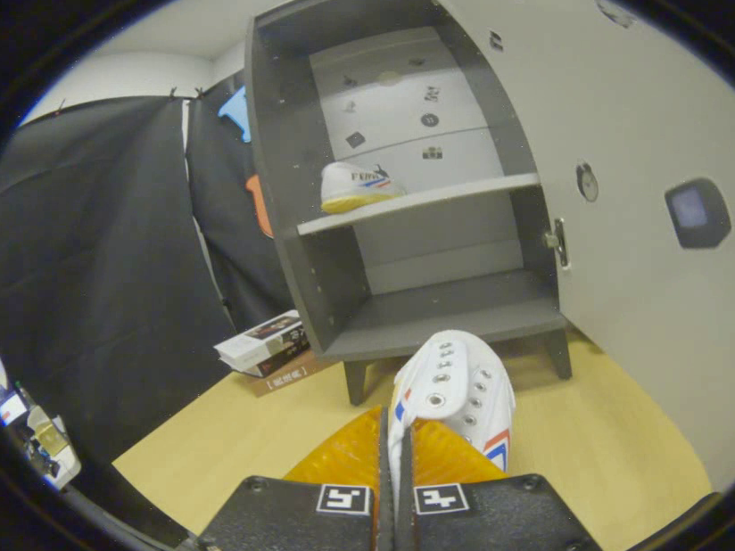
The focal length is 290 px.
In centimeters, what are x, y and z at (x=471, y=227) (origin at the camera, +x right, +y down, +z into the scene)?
(20.9, -11.4, 55.2)

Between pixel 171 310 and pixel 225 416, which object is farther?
pixel 171 310

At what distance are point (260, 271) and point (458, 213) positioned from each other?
0.718m

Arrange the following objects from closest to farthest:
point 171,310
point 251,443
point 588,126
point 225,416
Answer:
point 588,126
point 251,443
point 225,416
point 171,310

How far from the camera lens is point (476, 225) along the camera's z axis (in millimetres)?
548

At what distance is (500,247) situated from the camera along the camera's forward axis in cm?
54.7

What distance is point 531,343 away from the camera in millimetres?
447

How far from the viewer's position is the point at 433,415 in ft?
0.389

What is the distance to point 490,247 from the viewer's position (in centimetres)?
55.3

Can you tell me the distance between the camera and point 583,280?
24.0cm

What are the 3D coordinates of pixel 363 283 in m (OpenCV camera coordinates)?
(-0.009, 0.018, 0.602)

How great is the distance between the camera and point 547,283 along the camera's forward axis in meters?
0.420

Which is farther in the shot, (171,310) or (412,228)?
(171,310)

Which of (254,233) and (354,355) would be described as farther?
(254,233)

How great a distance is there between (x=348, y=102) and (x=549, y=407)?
759 millimetres

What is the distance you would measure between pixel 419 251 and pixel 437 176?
0.187 metres

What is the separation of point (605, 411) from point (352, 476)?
1.155 feet

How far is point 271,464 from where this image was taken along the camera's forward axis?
0.315 meters

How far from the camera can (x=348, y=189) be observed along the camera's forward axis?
0.355 meters

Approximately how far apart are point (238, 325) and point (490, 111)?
1145 mm

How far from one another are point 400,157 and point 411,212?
0.455 ft

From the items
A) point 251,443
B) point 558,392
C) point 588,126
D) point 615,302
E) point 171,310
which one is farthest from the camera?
point 171,310

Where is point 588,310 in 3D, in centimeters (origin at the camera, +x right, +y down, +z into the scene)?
(23.6, 3.9, 23.9)
